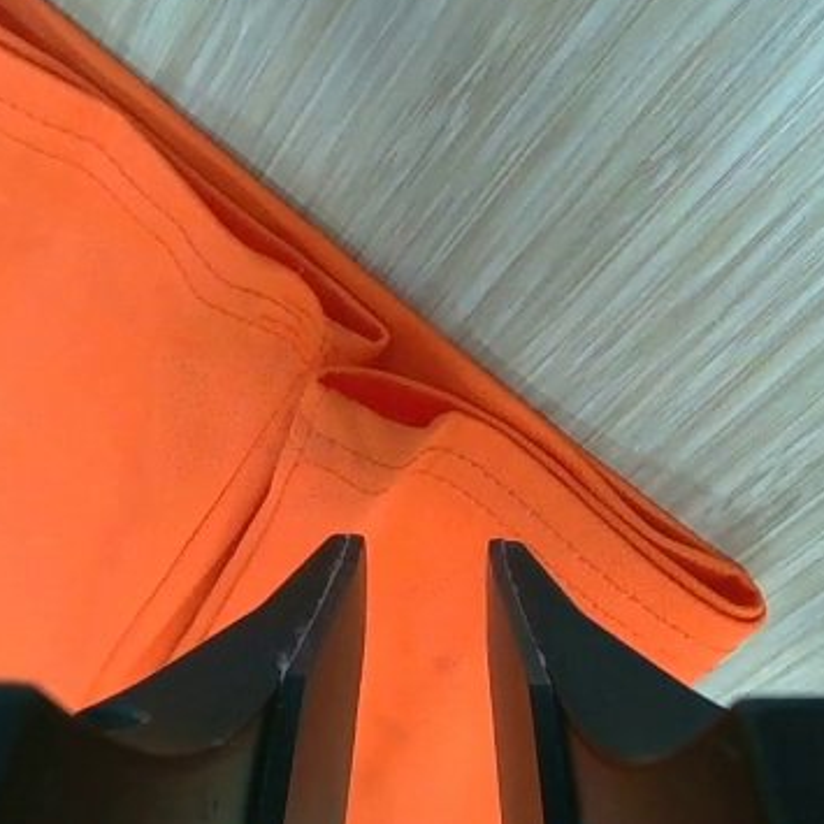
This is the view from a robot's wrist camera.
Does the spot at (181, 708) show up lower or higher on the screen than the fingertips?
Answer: lower
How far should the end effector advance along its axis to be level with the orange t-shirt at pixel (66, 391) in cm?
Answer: 5.6 cm
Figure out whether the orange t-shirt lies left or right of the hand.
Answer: left
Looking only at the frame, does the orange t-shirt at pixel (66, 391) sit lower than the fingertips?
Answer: no
